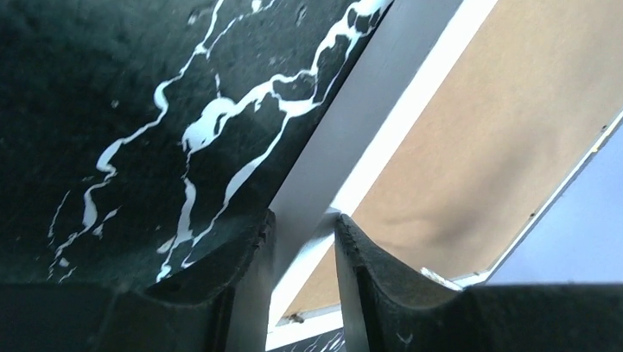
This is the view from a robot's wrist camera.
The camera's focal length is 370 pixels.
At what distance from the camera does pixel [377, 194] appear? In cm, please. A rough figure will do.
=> 18 centimeters
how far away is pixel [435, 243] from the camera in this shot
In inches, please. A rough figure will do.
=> 11 inches
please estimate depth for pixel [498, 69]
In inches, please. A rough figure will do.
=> 7 inches
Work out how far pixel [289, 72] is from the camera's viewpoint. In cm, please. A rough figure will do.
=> 12 centimeters
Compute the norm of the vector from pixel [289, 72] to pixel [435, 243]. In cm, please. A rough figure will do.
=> 19 centimeters
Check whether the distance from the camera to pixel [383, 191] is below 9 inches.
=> yes
